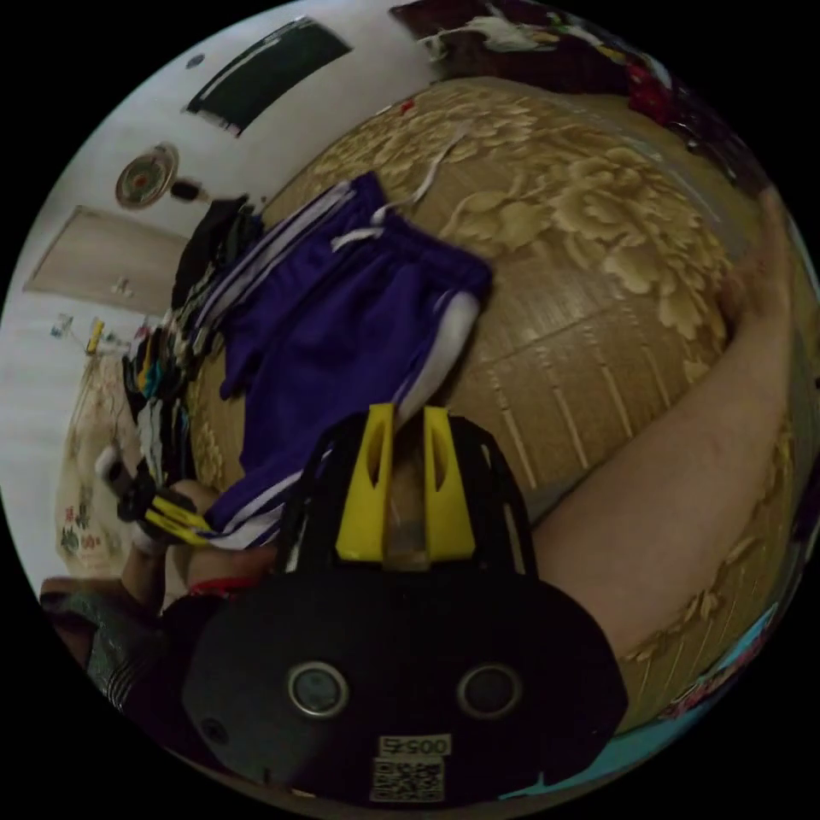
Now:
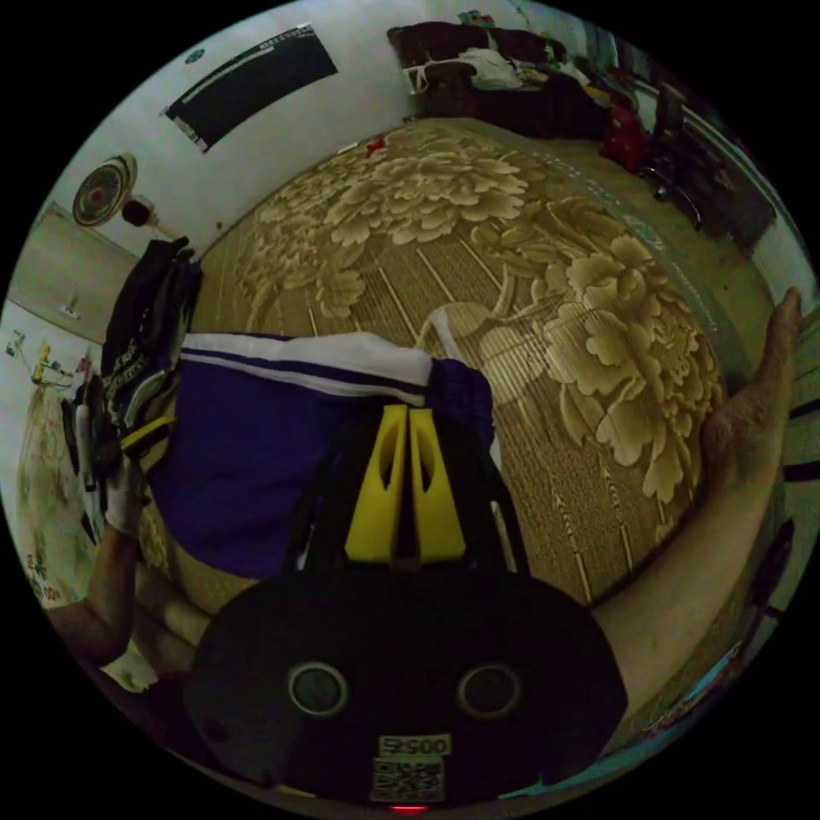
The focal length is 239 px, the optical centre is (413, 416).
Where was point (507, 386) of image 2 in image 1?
[522, 236]
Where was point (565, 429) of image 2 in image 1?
[573, 260]
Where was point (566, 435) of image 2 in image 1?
[576, 264]
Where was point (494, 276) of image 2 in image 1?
[509, 174]
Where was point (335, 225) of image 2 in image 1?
[383, 164]
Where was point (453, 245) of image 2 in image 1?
[477, 160]
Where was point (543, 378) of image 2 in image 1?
[551, 229]
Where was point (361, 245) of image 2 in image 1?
[407, 170]
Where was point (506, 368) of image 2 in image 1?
[520, 225]
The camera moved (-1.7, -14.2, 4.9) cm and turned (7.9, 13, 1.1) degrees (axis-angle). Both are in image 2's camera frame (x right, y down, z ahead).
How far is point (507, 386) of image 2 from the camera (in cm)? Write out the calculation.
Same point in image 1: (522, 236)
Lens distortion: too large to triangulate
Estimated depth ≈ 19.8 cm
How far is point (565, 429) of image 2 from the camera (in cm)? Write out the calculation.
Same point in image 1: (573, 260)
Lens distortion: too large to triangulate
Estimated depth ≈ 18.1 cm
